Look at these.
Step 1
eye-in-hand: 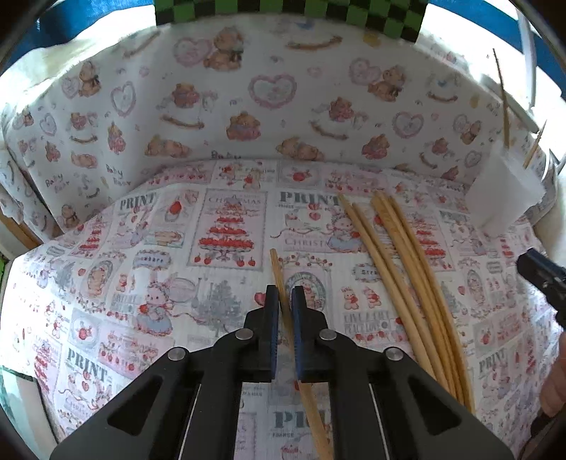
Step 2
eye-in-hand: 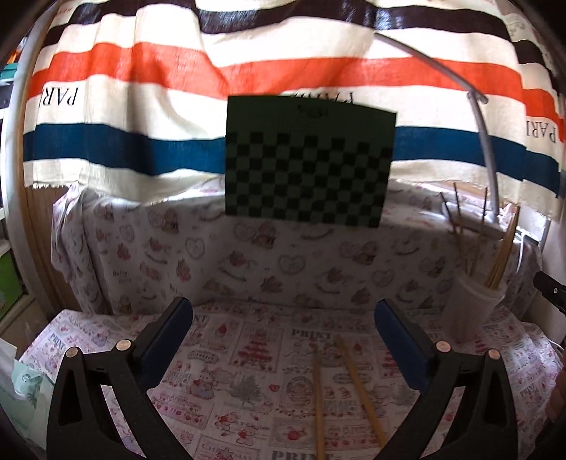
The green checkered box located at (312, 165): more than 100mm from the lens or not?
Yes

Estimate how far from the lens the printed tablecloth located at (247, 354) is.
Approx. 227mm

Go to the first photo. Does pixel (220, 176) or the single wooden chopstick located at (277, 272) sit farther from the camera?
Pixel (220, 176)

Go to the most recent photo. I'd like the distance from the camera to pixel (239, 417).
Approx. 149mm

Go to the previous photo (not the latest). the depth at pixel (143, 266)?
Approx. 138mm

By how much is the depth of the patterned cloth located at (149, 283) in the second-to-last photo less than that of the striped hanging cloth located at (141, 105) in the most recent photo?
78mm

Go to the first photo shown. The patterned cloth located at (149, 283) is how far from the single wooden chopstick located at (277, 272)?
Approx. 93mm

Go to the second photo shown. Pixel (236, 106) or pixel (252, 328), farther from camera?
Pixel (252, 328)

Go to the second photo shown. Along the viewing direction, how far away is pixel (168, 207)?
Approx. 262mm

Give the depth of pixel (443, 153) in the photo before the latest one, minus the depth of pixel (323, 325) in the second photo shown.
-86mm

